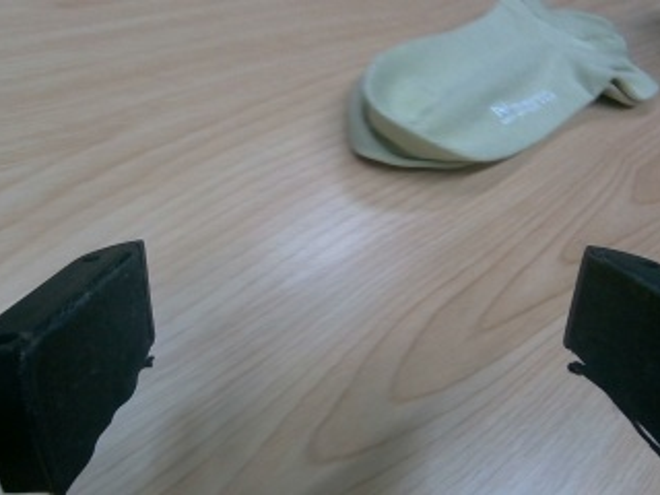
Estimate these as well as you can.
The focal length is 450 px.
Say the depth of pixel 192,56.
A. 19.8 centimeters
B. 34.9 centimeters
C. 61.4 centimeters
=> A.
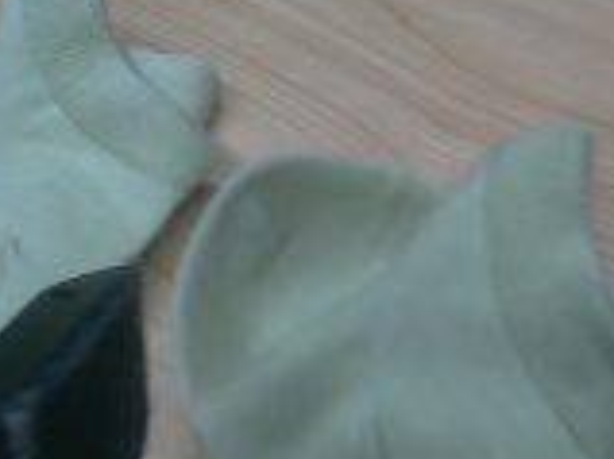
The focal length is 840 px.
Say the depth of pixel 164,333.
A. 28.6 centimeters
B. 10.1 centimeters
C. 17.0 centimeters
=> C.
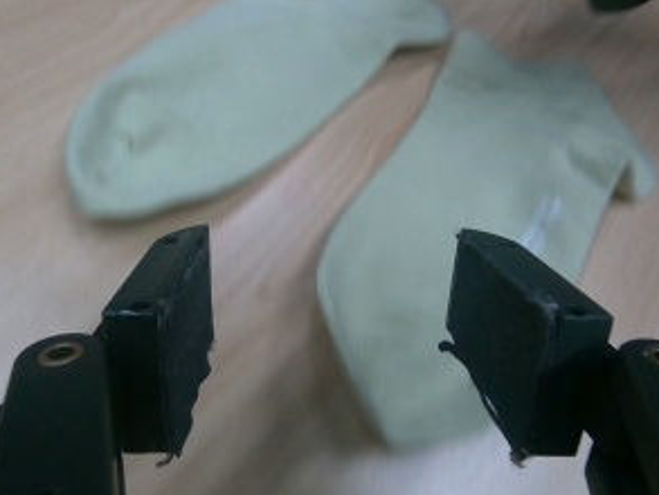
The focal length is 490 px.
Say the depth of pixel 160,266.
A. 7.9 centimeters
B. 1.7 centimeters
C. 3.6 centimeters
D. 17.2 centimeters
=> A.
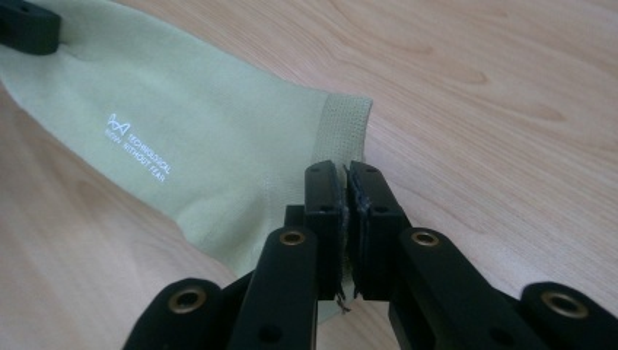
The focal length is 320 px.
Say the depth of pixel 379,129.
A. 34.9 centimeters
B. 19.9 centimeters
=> B.
